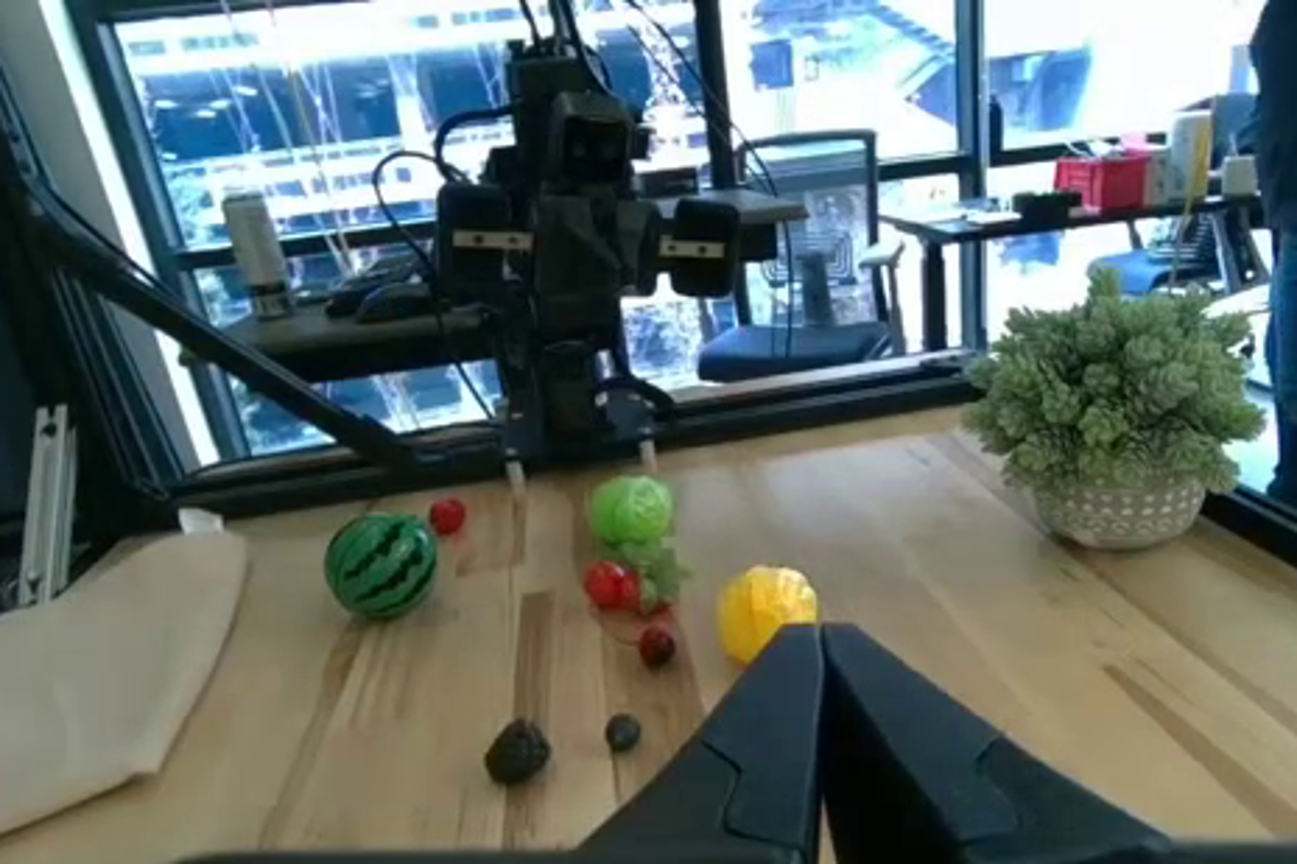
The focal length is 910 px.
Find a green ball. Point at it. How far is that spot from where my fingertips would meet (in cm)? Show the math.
Where the fingertips would meet: pixel (818, 661), depth ≈ 10.9 cm
Green ball: pixel (384, 546), depth ≈ 51.3 cm
Ahead = object depth − fingertip depth = 51.3 − 10.9 = 40.4 cm
Right of the fingertips ≈ -20.7 cm
Down from the fingertips ≈ 0.4 cm
Distance = √(ahead² + right² + down²) = √(40.4² + (-20.7)² + 0.4²) = 45.4 cm
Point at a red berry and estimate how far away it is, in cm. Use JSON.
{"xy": [658, 641], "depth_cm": 44.5}
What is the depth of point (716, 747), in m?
0.073
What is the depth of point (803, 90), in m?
3.132
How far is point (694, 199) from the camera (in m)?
0.604
